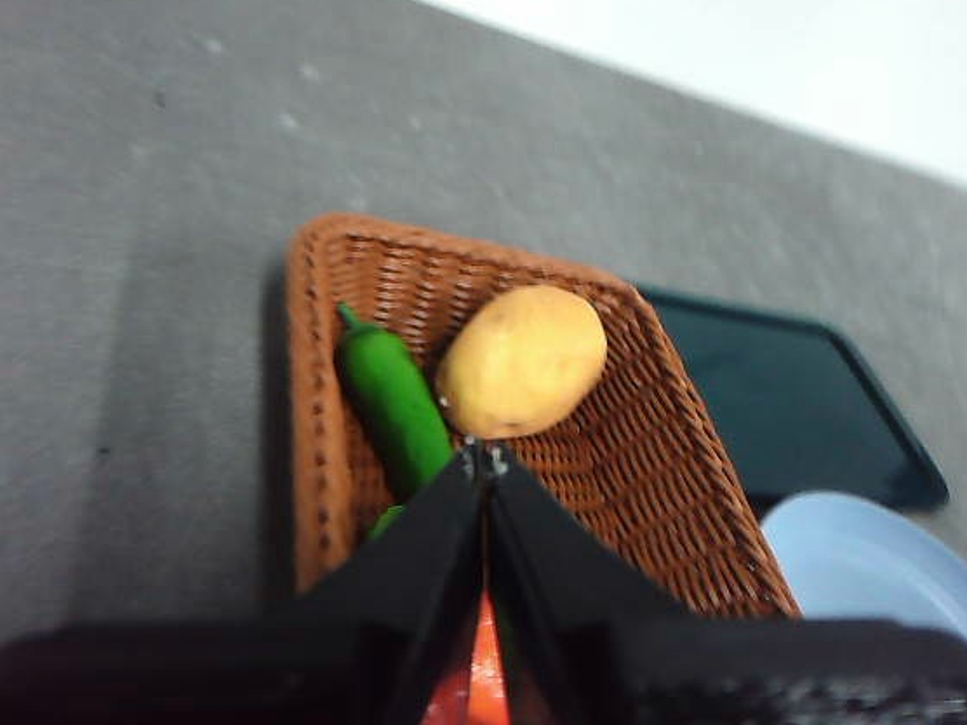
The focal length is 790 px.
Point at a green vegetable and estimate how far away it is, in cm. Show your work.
Pixel: (395, 404)
Endpoints: (355, 411), (424, 379)
Apparent size = √((424 - 355)² + (411 - 379)²) = 76 px
True size ≈ 3.3 cm
Distance = focal length × true size / apparent size = 790 × 3.3 / 76 = 34.3 cm
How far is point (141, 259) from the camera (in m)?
0.38
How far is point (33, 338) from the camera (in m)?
0.32
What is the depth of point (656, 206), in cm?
64.4
